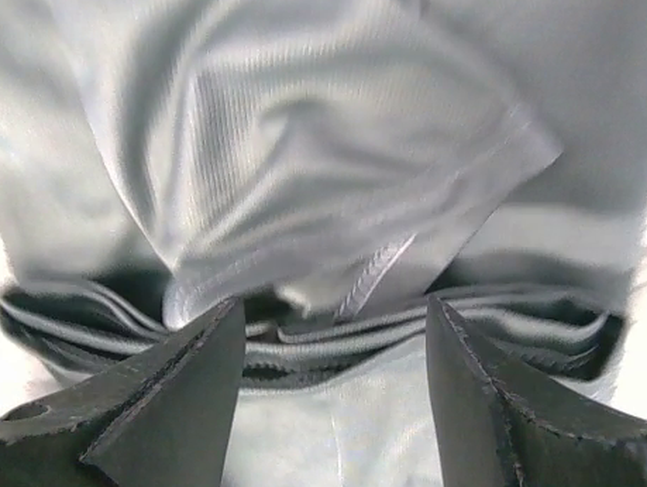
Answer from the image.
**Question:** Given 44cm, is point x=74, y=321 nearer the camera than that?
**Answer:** yes

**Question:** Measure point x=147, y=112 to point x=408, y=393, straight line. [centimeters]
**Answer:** 13.3cm

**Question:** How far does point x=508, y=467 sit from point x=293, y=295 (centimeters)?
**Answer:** 12.7cm

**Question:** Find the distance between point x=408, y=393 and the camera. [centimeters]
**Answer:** 20.5cm

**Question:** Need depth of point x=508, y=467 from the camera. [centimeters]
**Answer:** 6.7cm

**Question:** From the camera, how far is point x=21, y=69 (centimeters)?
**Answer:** 18.0cm

